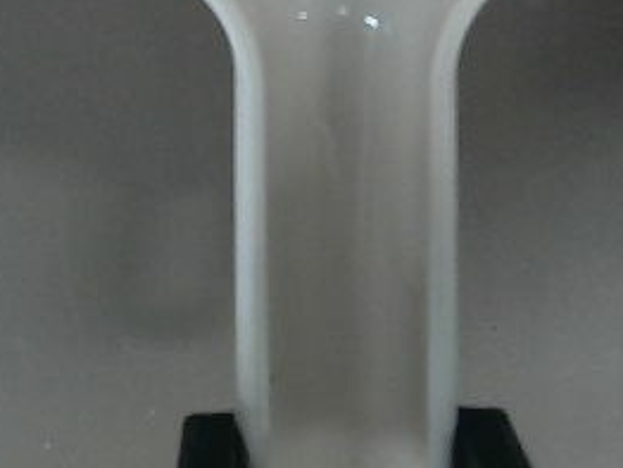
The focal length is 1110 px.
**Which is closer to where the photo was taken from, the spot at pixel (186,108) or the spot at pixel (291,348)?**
The spot at pixel (291,348)

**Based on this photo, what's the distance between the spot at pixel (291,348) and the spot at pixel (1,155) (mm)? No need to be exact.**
About 120 mm

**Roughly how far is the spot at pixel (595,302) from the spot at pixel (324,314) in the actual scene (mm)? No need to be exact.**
About 130 mm

